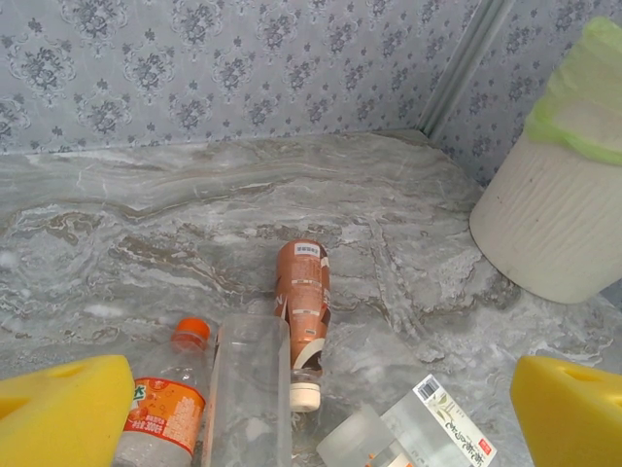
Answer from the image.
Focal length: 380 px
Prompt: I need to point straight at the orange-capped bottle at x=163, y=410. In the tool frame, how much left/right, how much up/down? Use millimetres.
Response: The sideways and vertical offset from the gripper's axis to the orange-capped bottle at x=163, y=410 is 109 millimetres to the left and 154 millimetres down.

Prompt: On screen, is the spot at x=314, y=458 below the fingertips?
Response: Yep.

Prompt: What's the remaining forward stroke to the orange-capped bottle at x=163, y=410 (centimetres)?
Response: 11.6 centimetres ahead.

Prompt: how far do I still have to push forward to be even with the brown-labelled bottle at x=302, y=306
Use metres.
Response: Approx. 0.227 metres.

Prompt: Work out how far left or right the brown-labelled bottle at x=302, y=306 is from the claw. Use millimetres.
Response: It comes to 16 millimetres to the left.

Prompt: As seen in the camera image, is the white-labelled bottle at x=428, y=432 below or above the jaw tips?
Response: In the camera image, the white-labelled bottle at x=428, y=432 is below the jaw tips.

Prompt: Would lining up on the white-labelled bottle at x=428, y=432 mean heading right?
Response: Yep

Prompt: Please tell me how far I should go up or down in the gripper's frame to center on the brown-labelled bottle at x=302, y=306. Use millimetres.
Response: The gripper's vertical error to the brown-labelled bottle at x=302, y=306, expressed in its own frame, is 145 millimetres down.

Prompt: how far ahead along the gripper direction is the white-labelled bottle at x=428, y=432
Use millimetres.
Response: The white-labelled bottle at x=428, y=432 is 146 millimetres ahead.

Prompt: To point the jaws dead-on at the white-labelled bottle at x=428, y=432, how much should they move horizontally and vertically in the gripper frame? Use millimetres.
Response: Go 91 millimetres to the right and 213 millimetres down.

